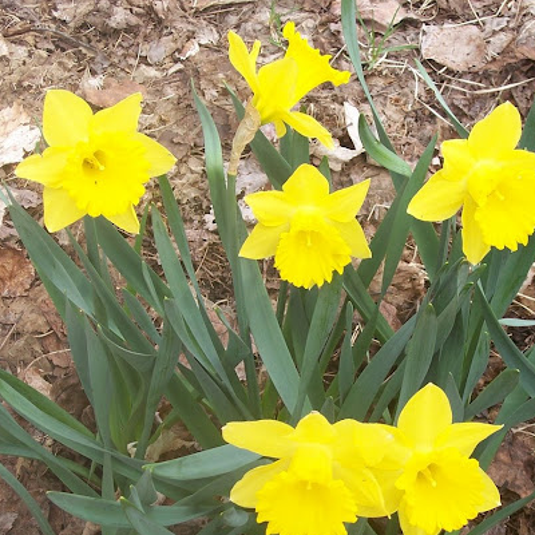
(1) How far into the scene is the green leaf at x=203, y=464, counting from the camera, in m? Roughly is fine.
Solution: Its depth is about 0.74 m.
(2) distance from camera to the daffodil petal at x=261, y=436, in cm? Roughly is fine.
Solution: Looks like 67 cm.
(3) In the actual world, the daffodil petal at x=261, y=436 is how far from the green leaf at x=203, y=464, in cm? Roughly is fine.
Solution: I'd say 8 cm.
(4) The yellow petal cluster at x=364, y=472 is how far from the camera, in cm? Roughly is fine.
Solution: The yellow petal cluster at x=364, y=472 sits about 67 cm away.
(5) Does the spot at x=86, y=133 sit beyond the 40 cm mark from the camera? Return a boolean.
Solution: true
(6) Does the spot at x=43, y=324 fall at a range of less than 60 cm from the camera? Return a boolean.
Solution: false
